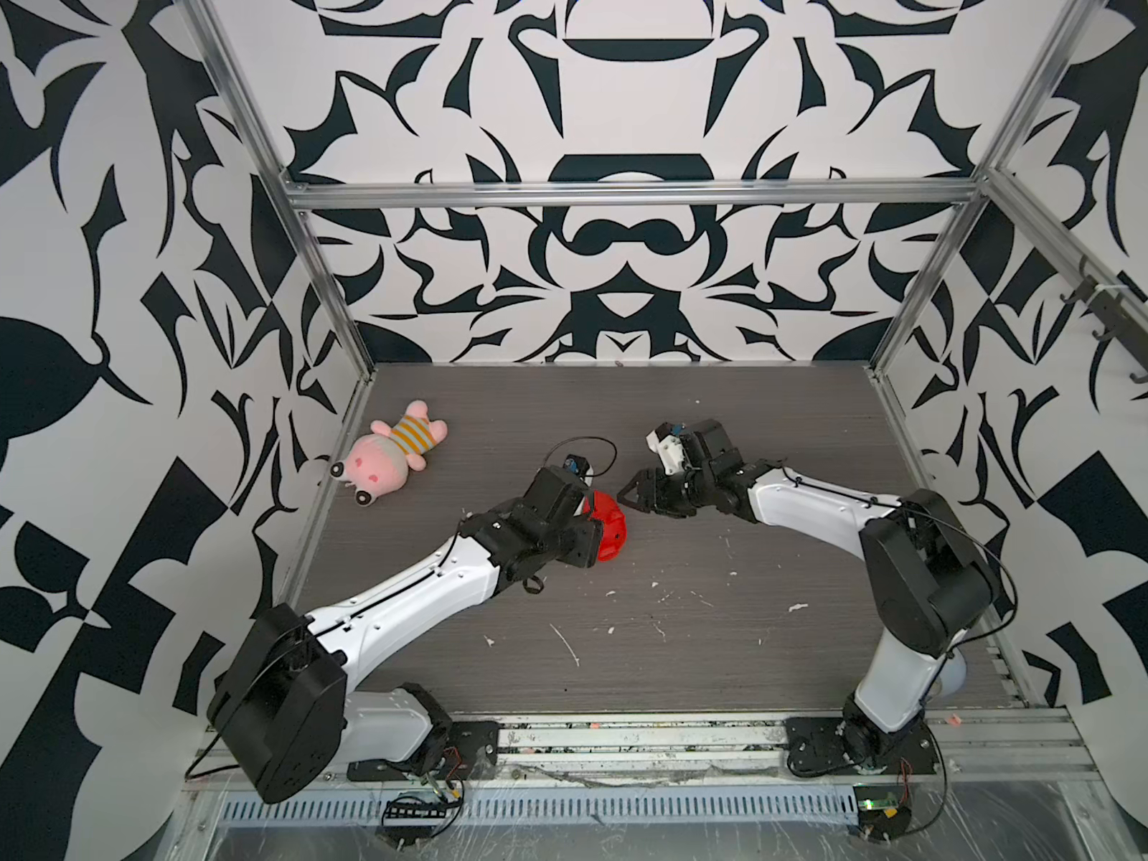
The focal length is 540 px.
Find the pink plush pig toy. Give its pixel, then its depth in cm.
(381, 460), 97.7 cm
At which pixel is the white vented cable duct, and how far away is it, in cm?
(485, 805), 71.6 cm
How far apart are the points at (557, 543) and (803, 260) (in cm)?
76.7
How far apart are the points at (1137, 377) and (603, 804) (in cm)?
83.5
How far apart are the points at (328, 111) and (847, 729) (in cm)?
115.4
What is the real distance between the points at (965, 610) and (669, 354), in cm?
83.4
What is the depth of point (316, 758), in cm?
43.1
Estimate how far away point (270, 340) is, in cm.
93.4
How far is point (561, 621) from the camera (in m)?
0.872
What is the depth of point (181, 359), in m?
0.731
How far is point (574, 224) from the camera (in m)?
1.011
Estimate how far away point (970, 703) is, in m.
0.793
